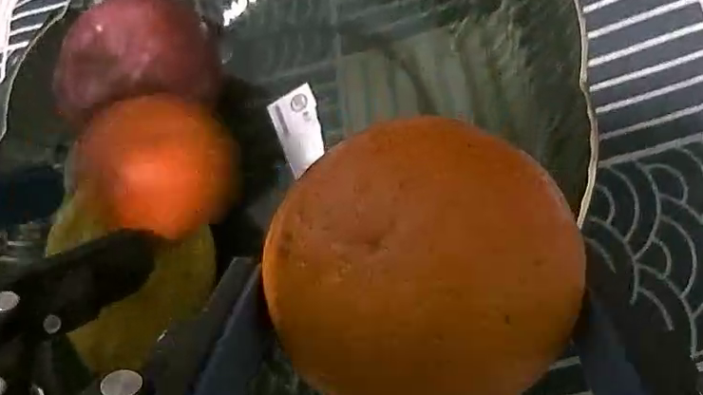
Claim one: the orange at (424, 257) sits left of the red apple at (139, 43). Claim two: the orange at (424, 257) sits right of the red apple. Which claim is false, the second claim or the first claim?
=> the first claim
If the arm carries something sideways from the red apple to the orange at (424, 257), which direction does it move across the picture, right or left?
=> right
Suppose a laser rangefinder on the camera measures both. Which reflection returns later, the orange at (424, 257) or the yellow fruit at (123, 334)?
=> the yellow fruit
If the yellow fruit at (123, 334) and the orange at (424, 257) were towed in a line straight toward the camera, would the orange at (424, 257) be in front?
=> yes
